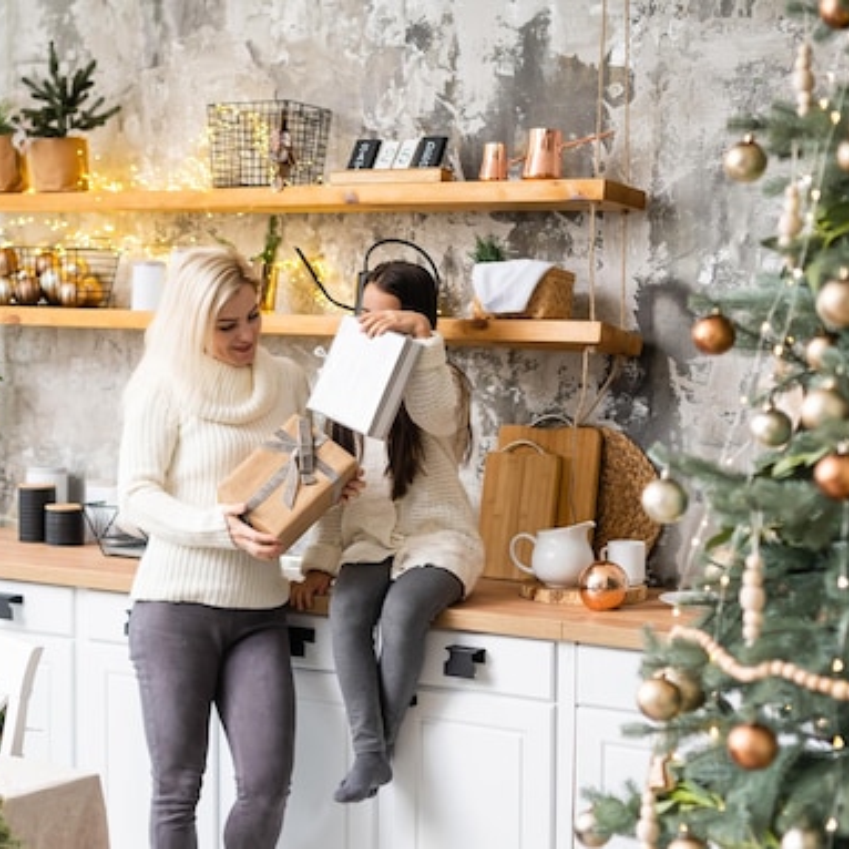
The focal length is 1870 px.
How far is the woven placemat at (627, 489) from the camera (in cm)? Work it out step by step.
Endpoints: (607, 425), (603, 545)
True size ≈ 26.2 cm
Size in pixels = sqrt((607 - 603)^2 + (545 - 425)^2) = 120 px
Depth = focal length * true size / size in pixels = 1870 * 26.2 / 120 = 408.3 cm
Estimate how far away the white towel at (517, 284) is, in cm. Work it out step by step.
Endpoints: (471, 270), (554, 266)
True size ≈ 17.9 cm
Size in pixels = sqrt((554 - 471)^2 + (270 - 266)^2) = 83 px
Depth = focal length * true size / size in pixels = 1870 * 17.9 / 83 = 403.3 cm
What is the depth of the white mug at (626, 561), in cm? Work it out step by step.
Endpoints: (629, 538), (629, 587)
True size ≈ 10.2 cm
Size in pixels = 587 - 538 = 49 px
Depth = focal length * true size / size in pixels = 1870 * 10.2 / 49 = 389.3 cm
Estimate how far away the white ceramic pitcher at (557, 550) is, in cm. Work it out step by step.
Endpoints: (508, 554), (594, 554)
True size ≈ 17.7 cm
Size in pixels = 594 - 508 = 86 px
Depth = focal length * true size / size in pixels = 1870 * 17.7 / 86 = 384.9 cm
